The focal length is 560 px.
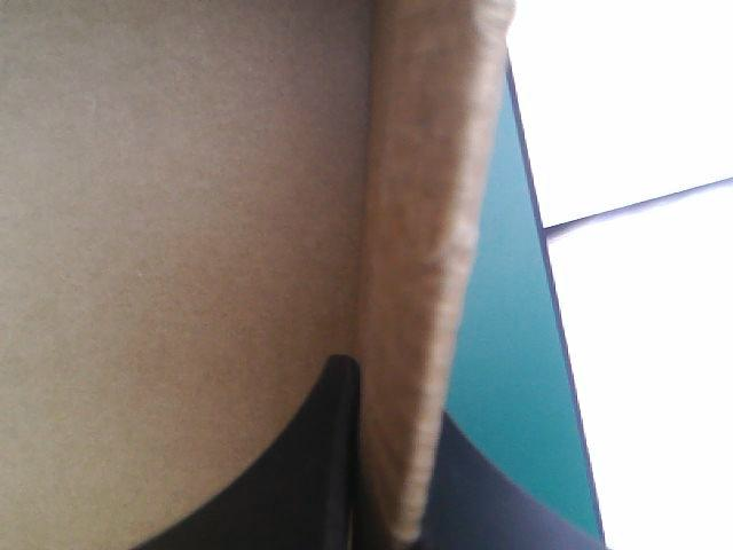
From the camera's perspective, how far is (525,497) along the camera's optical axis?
0.236 ft

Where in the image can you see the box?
(425, 285)

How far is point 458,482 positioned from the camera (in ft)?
0.244

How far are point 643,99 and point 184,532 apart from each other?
20.0 cm

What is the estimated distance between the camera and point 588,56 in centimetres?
19.5

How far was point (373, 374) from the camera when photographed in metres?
0.109

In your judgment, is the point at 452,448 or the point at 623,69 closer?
the point at 452,448

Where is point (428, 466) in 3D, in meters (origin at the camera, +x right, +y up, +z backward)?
(0.009, -0.030, -0.078)

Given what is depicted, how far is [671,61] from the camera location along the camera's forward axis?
20.0 cm

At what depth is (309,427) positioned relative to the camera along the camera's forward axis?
0.089 m

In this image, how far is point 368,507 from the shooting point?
92 mm

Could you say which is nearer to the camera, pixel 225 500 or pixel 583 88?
pixel 225 500

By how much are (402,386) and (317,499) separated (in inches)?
1.35

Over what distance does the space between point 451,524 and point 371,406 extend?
0.041m

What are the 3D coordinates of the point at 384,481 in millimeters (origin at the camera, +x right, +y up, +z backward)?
(3, -35, -86)

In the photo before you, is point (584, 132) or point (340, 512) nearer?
point (340, 512)

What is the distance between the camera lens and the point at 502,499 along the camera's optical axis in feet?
0.232
